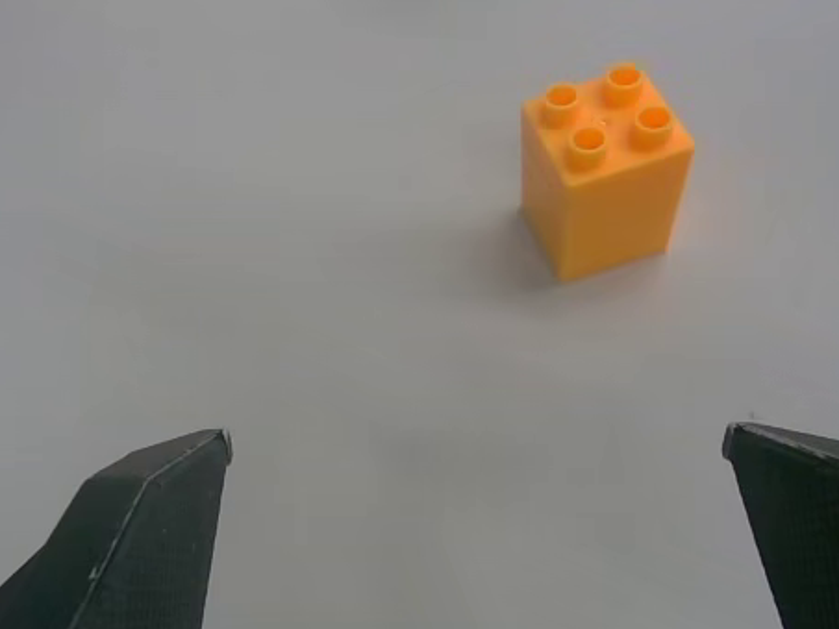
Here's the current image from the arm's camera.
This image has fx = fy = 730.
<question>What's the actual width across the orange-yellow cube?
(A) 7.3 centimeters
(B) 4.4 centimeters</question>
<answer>B</answer>
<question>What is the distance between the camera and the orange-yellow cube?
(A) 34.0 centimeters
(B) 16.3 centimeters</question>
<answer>B</answer>
